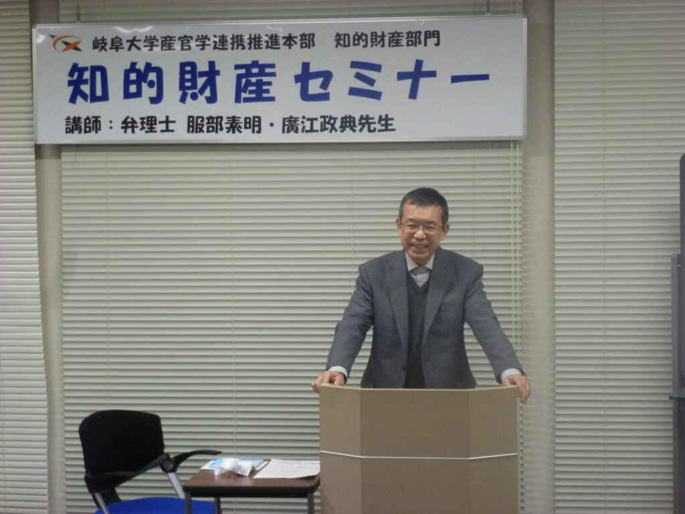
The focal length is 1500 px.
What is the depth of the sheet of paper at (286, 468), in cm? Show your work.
Edges: (258, 471), (320, 471)
True span ≈ 20.4 cm
Apparent span = 320 − 258 = 62 px
Distance from the camera = focal length × true span ÷ apparent span = 1500 × 20.4 ÷ 62 = 493.5 cm
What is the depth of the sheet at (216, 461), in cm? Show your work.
Edges: (205, 463), (266, 463)
True span ≈ 20.5 cm
Apparent span = 266 − 205 = 61 px
Distance from the camera = focal length × true span ÷ apparent span = 1500 × 20.5 ÷ 61 = 504.1 cm
